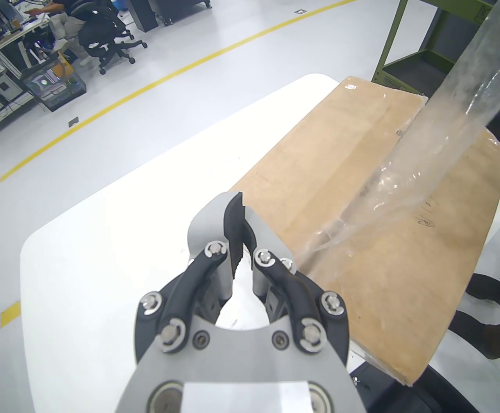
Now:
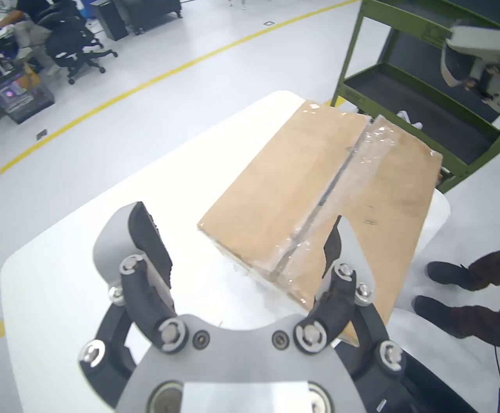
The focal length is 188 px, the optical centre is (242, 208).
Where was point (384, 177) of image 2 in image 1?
[444, 168]
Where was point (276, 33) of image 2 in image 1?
[308, 21]
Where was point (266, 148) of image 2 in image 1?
[297, 129]
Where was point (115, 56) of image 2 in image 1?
[145, 47]
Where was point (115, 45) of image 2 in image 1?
[144, 36]
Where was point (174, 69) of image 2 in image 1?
[201, 59]
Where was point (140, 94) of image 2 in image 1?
[167, 84]
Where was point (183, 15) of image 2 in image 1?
[212, 5]
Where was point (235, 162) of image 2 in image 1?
[259, 149]
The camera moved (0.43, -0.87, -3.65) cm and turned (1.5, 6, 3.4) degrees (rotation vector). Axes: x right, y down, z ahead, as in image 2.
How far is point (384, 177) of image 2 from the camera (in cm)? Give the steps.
Same point in image 1: (444, 168)
Lens distortion: too large to triangulate
Depth by eye ~ 25.5 cm
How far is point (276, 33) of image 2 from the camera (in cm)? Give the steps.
Same point in image 1: (308, 21)
Lens distortion: too large to triangulate
Depth by eye ~ 215.2 cm
